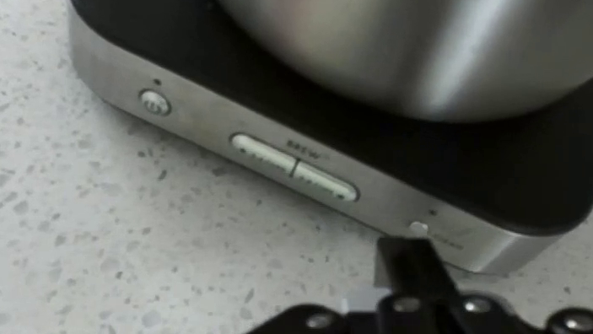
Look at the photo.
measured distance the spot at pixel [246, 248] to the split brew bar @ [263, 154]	3 cm
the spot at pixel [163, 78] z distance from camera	18 cm
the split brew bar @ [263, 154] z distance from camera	18 cm
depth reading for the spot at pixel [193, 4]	19 cm
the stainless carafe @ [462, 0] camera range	15 cm
